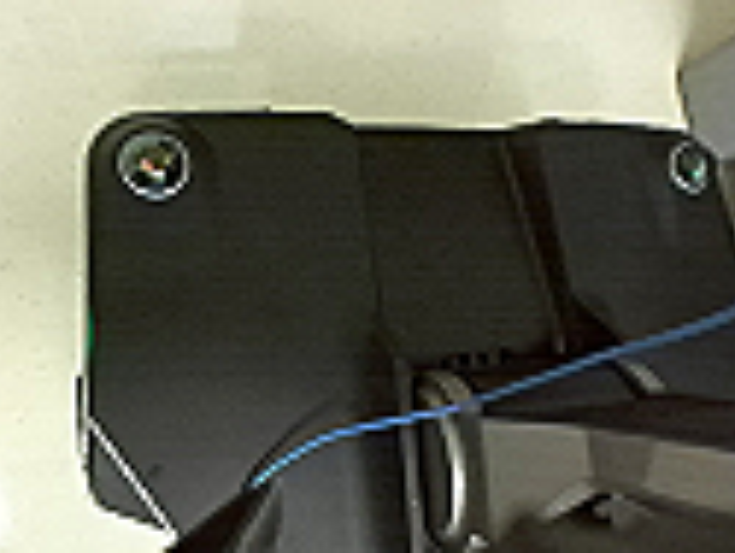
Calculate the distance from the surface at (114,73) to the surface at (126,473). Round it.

55cm.

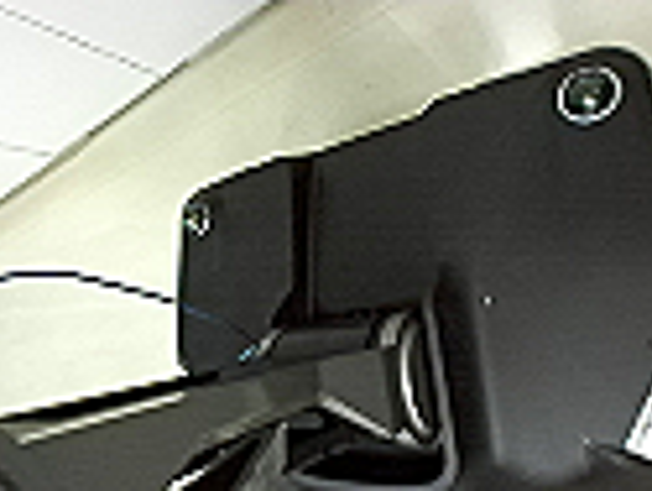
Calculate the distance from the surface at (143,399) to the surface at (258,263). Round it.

42cm.

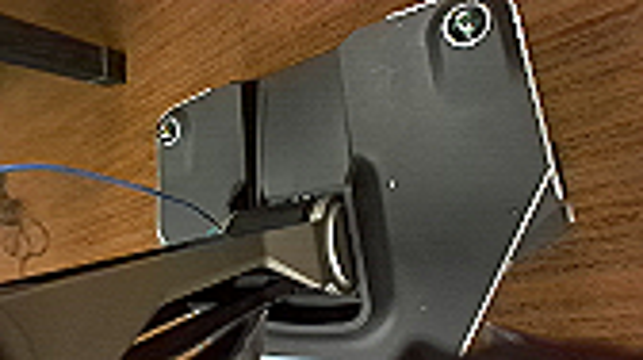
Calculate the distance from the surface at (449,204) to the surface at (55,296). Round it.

38cm.

